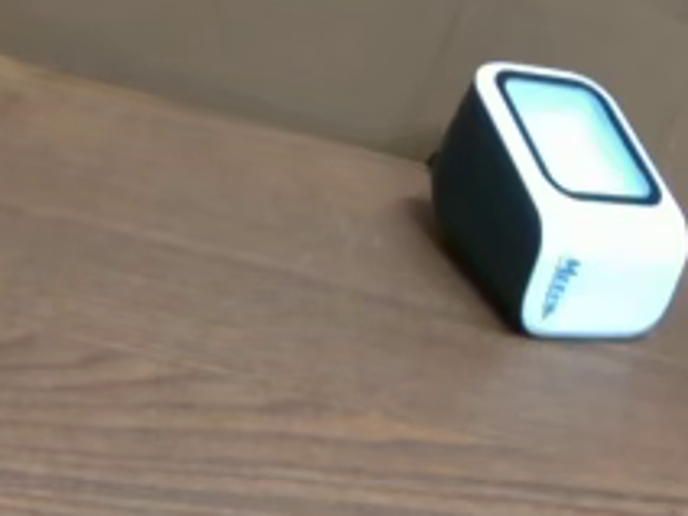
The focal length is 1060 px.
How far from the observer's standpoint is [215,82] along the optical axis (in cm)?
61.9

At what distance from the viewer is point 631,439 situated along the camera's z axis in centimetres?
47.2

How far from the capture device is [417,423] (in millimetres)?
425

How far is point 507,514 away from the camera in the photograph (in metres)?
0.399

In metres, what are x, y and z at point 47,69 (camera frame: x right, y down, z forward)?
(-0.171, -0.109, 0.588)

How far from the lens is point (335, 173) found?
60.1cm

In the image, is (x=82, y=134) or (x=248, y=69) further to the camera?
(x=248, y=69)

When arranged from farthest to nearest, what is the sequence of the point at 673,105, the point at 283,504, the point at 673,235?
the point at 673,105 → the point at 673,235 → the point at 283,504

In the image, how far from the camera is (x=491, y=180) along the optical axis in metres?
0.524

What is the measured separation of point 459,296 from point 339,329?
0.282 feet

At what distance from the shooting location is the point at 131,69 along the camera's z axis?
61.0cm

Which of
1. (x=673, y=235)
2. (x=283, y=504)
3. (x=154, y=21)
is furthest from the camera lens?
(x=154, y=21)

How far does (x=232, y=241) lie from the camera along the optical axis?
0.494m

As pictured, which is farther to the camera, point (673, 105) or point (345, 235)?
point (673, 105)

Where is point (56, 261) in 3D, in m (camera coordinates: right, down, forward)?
(-0.121, 0.001, 0.430)

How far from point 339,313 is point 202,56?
0.210 metres

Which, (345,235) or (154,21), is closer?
(345,235)

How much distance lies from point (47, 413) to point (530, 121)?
28.2 cm

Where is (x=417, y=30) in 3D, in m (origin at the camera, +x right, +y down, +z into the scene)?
(0.039, -0.130, 0.615)

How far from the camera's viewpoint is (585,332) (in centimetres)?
52.6

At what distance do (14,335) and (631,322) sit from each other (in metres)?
0.300

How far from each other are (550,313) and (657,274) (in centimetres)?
5.6

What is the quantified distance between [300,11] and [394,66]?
0.065 metres
